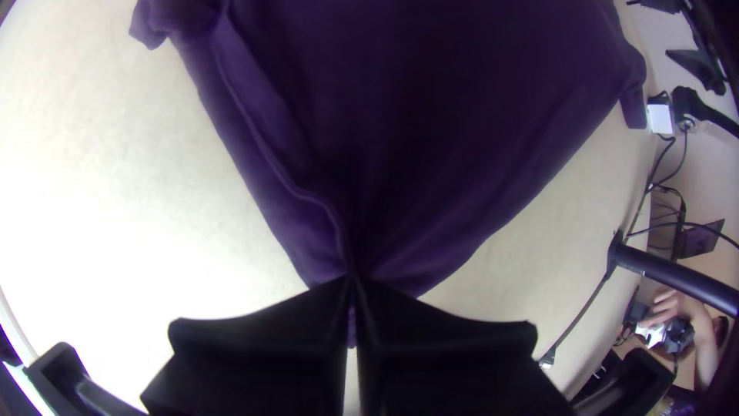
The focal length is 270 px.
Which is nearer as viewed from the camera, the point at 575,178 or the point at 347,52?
the point at 347,52

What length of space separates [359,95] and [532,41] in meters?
0.150

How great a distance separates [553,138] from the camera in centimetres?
14.5

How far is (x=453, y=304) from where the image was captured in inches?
5.78

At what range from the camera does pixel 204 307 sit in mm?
115

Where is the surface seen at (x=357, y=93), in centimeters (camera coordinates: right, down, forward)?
(0.3, -5.7, 11.8)

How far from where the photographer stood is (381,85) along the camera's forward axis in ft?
0.393

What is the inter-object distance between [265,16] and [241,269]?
124 mm

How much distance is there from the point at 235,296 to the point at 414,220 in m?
0.096

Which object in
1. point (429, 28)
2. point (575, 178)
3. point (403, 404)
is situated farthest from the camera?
point (575, 178)

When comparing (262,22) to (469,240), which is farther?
(469,240)

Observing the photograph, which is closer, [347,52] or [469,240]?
[347,52]

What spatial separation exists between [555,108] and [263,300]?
0.753 ft

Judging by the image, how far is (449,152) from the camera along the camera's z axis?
0.131 meters

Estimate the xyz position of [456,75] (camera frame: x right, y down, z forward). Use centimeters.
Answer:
(6.0, -7.9, 12.8)

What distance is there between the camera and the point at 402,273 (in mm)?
131

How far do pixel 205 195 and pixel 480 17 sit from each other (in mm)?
195

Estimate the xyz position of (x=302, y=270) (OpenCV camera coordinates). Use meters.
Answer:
(-0.022, 0.027, 0.121)

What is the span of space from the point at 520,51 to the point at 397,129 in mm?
121

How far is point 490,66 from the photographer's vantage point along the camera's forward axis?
131 mm

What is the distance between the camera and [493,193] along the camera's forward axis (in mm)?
139

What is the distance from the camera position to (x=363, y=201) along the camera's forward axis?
12.4 cm

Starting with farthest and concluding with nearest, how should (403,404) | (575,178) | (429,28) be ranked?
(575,178) > (429,28) > (403,404)
